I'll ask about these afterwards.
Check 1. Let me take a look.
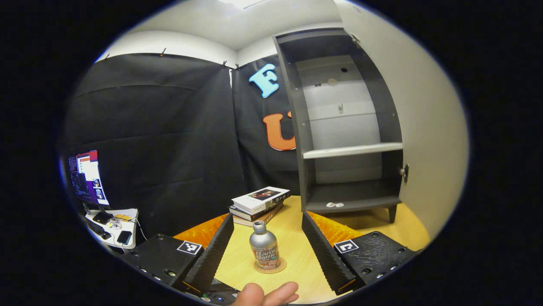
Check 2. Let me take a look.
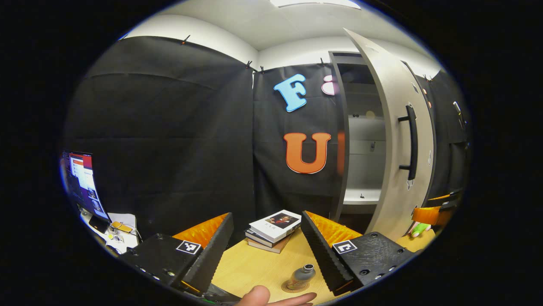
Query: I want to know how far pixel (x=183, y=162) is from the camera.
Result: It's roughly 65.7 centimetres from the lens.
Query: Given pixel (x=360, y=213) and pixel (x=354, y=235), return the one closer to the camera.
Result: Pixel (x=354, y=235) is closest.
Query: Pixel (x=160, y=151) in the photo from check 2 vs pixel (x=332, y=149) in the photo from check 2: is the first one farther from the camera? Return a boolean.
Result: false
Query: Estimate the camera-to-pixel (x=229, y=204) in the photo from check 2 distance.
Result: Close to 86.1 centimetres.
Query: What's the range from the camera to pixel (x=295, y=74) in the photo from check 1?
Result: It's about 55.4 centimetres away.
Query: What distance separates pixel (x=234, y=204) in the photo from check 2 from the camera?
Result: About 88.4 centimetres.
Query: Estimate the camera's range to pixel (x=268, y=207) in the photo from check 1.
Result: Estimated at 55.8 centimetres.
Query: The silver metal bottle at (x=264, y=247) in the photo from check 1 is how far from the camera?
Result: 23.8 centimetres.
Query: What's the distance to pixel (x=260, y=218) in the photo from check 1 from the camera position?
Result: About 53.4 centimetres from the camera.
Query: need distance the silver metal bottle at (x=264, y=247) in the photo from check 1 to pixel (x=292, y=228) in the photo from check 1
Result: Around 29.3 centimetres.
